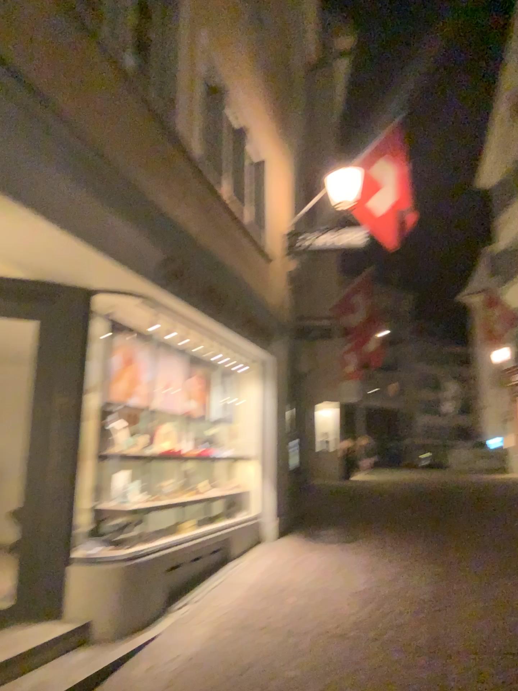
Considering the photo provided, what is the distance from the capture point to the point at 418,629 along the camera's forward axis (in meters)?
4.20

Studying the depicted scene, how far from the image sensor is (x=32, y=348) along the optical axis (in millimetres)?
4160

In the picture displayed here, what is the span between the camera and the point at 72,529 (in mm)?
4055

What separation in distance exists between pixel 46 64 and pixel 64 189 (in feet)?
2.30

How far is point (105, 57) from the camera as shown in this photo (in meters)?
4.25

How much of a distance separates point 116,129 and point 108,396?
82.9 inches

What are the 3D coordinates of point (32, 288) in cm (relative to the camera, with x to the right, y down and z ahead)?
(-164, -36, 419)

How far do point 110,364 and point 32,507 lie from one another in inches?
52.9

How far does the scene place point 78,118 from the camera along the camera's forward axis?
367cm

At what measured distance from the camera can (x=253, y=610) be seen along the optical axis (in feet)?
15.0

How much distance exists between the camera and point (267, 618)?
4395 mm

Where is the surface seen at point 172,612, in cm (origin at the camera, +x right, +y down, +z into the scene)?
(-67, 217, 454)

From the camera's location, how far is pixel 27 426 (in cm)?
406

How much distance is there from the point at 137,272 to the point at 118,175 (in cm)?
71

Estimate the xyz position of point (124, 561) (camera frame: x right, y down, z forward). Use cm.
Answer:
(-99, 165, 426)

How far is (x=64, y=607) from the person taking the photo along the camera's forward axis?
152 inches
